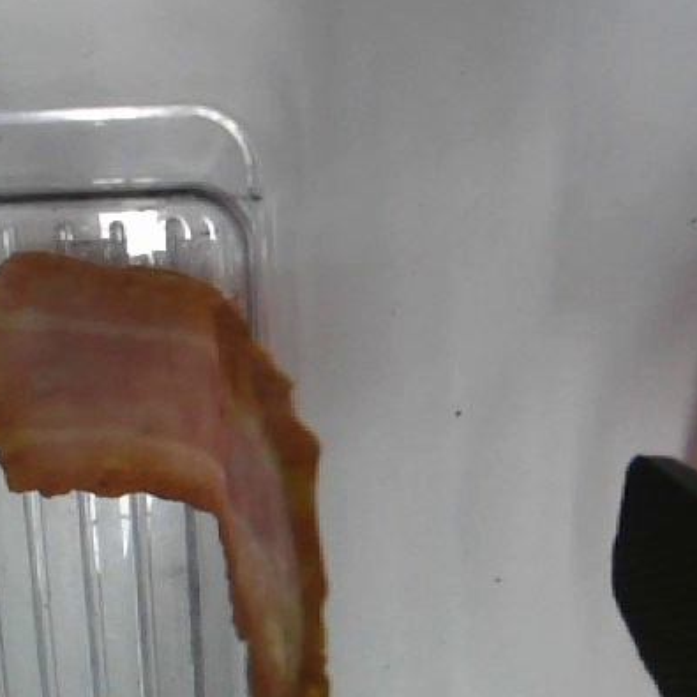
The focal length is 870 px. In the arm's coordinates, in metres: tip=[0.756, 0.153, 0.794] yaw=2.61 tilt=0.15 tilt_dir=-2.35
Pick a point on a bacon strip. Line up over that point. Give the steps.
Bacon strip: at (117, 382)
Spot straight below the gripper: (287, 523)
Error right in the image ~ -0.031 m
Error up in the image ~ 0.003 m
Image right, in the arm's axes = (cos(yaw), sin(yaw)) = (cos(2.61), sin(2.61)) = (-0.862, 0.507)
Image up, in the arm's axes = (-sin(yaw), cos(yaw)) = (-0.507, -0.862)
Move = error right * image right + error up * image up = -0.031 * (-0.862, 0.507) + 0.003 * (-0.507, -0.862) = (0.025, -0.018) m
Goal = tip + move = (0.756, 0.153) + (0.025, -0.018) = (0.781, 0.135) m
Length of the move = sqrt(0.025**2 + (-0.018)**2) = 0.031 m
Already lined up (within 0.02 m)? 0.031 >= 0.02, so no
